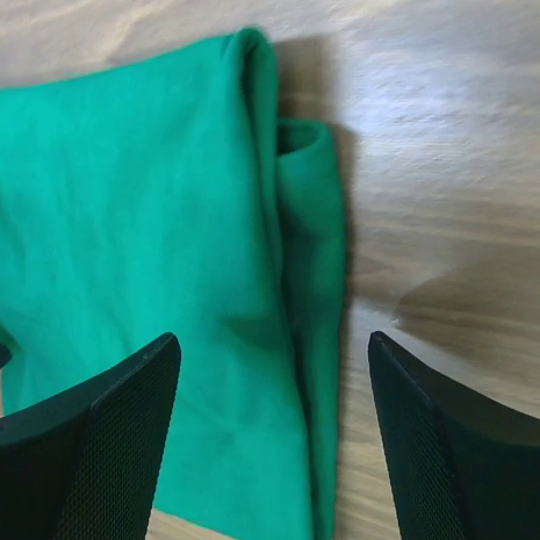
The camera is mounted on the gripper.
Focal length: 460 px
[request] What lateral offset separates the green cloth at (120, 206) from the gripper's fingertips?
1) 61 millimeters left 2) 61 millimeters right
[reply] 1
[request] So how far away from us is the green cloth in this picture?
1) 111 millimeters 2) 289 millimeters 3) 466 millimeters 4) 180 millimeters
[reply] 4
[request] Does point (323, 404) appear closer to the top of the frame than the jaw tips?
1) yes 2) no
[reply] 2
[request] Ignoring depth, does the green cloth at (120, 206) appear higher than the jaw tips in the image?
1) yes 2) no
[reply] 1
